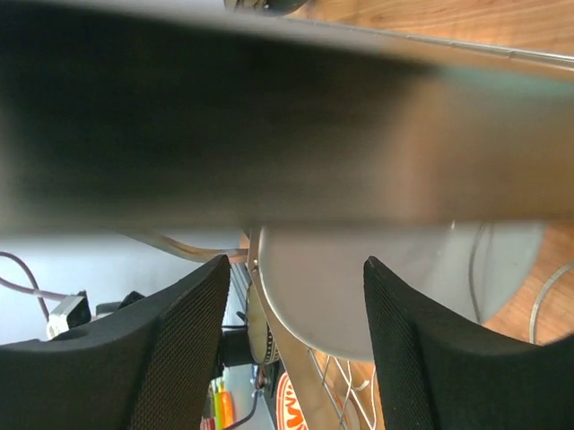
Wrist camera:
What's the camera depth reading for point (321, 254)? 16.7 centimeters
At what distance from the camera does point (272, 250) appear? 15.4 centimeters
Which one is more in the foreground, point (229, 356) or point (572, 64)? point (572, 64)
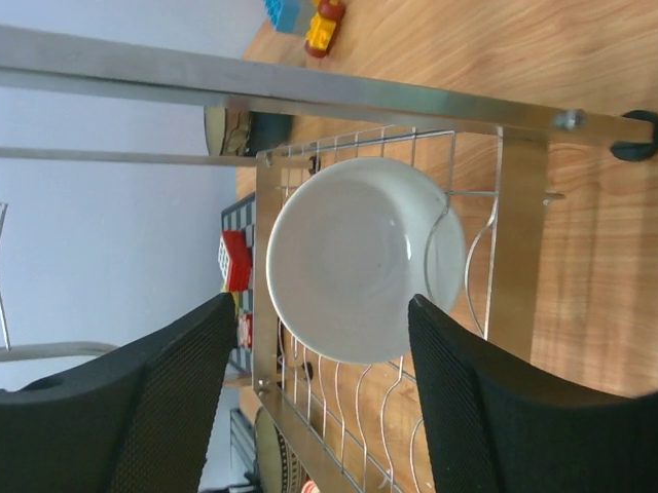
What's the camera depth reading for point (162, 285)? 90.6 centimeters
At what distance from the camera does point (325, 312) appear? 25.9 centimeters
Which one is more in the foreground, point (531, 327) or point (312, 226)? point (531, 327)
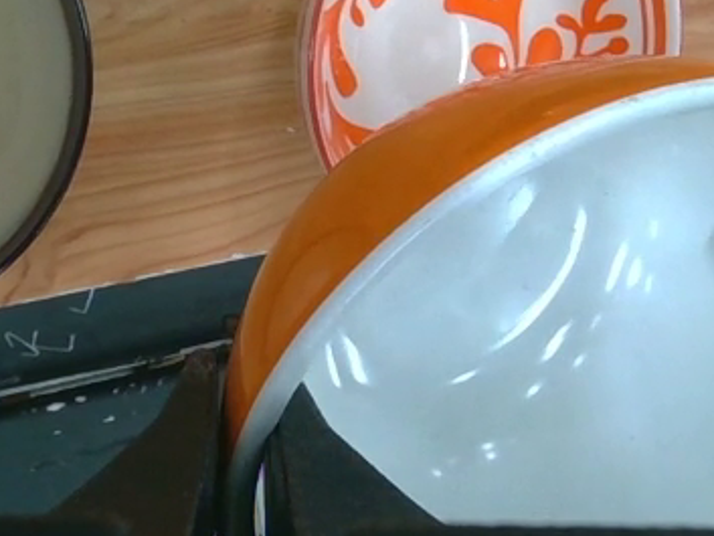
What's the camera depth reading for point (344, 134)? 25.5 centimeters
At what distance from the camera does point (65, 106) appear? 18.6 centimeters
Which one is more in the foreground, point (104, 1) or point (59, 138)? point (59, 138)
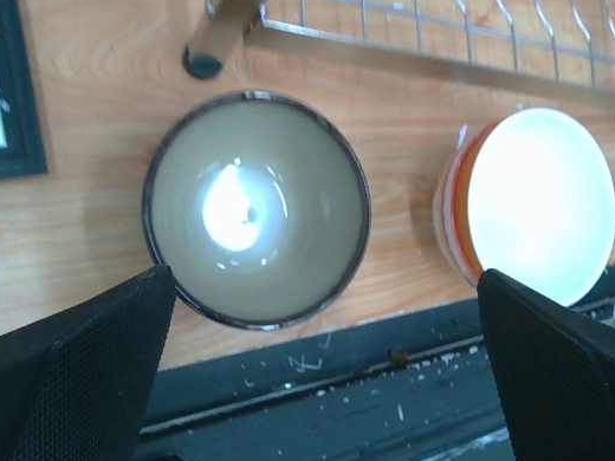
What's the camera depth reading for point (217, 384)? 30.4 centimeters
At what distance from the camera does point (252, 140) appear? 26.7 centimeters
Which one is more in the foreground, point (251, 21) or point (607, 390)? point (607, 390)
